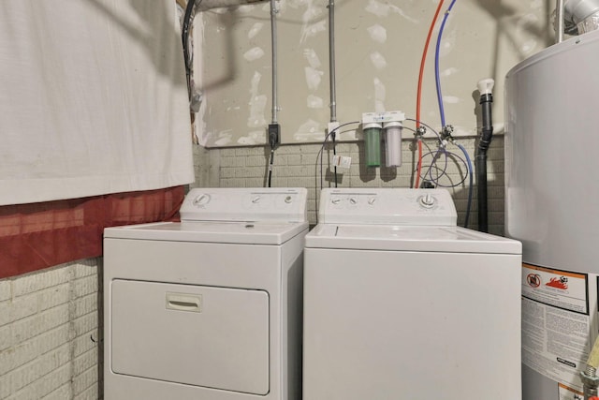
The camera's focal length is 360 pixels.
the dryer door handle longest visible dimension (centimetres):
12
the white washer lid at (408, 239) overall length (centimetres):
70
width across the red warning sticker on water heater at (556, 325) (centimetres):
21
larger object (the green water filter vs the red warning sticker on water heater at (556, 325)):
red warning sticker on water heater
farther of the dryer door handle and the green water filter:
green water filter
